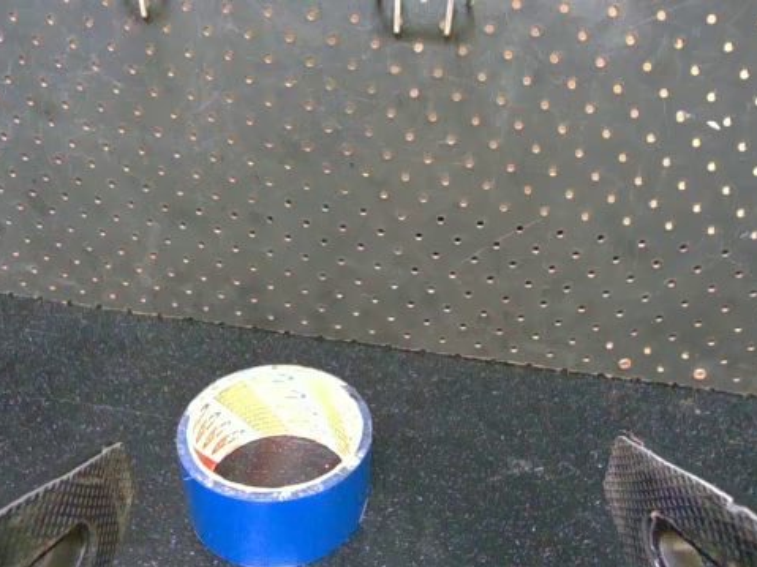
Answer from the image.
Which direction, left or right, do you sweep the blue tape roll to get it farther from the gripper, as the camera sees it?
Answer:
left
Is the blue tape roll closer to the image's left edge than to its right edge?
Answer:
yes
